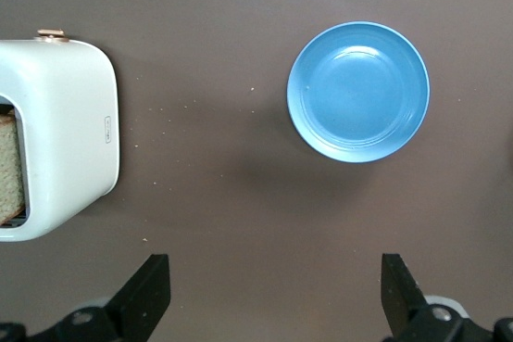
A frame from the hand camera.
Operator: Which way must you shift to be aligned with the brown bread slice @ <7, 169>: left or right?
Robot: left
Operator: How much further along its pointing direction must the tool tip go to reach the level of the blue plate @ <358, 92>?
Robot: 36.5 cm
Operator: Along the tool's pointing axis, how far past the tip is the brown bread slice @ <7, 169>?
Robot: 21.1 cm
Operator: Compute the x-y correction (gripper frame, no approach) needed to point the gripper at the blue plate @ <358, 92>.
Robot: right by 9.6 cm, up by 7.9 cm
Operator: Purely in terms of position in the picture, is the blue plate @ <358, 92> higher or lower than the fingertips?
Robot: higher
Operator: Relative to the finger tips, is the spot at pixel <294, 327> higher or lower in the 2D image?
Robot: lower
